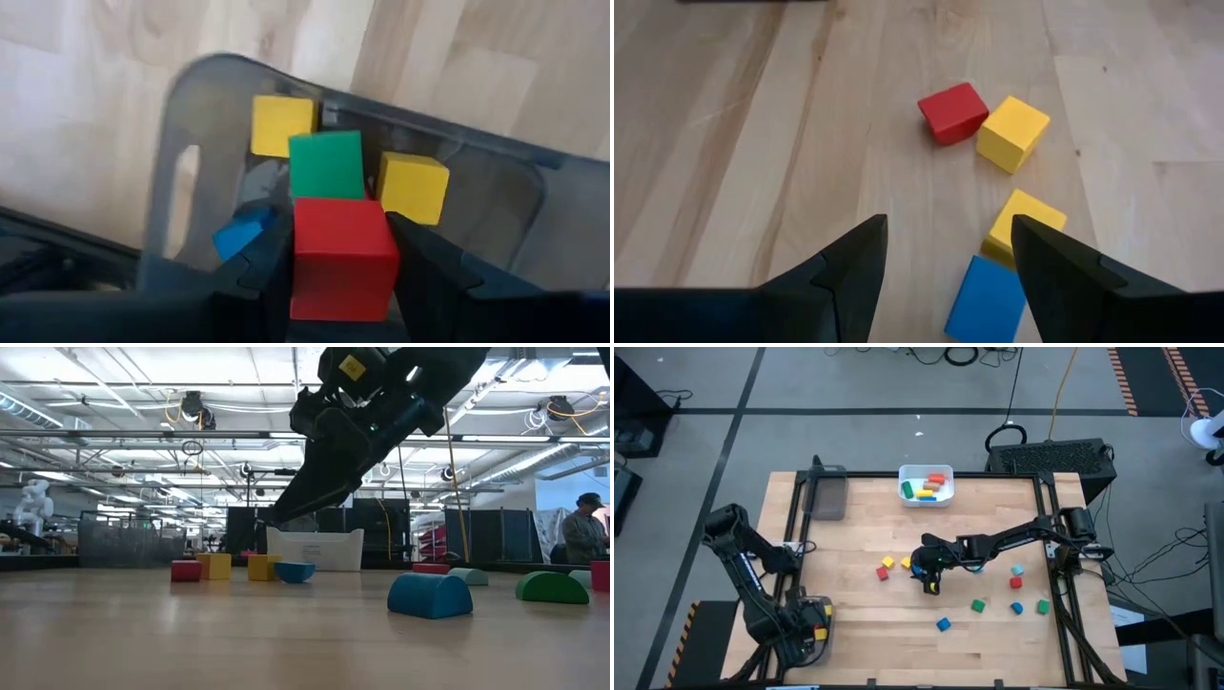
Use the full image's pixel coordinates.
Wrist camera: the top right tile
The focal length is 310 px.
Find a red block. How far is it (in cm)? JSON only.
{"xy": [952, 112], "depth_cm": 19.7}
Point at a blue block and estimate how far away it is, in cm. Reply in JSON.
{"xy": [987, 300], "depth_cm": 14.3}
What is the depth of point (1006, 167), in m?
0.195
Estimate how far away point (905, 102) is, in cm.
23.0
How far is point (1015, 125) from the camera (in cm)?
17.9
